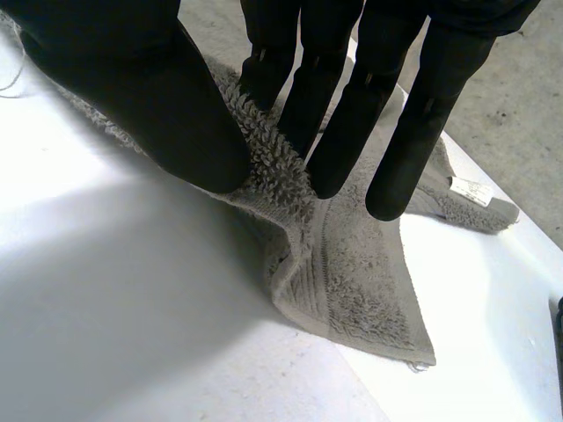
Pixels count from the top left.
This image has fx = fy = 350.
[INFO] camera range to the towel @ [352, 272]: 185 millimetres
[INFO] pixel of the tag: [470, 191]
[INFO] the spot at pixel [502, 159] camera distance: 559 millimetres
